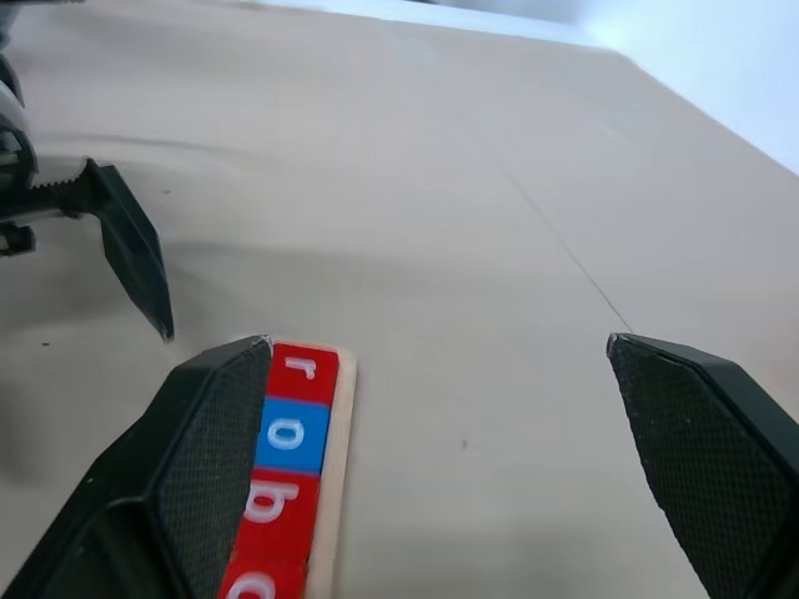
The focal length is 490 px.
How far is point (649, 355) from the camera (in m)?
0.09
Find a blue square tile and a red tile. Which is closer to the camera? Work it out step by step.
Blue square tile: at (292, 436), depth ≈ 19.5 cm
Red tile: at (303, 373), depth ≈ 21.8 cm
Compare the depths: 19.5 < 21.8
Closer: blue square tile
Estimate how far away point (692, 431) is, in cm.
7.4
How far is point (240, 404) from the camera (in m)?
0.08
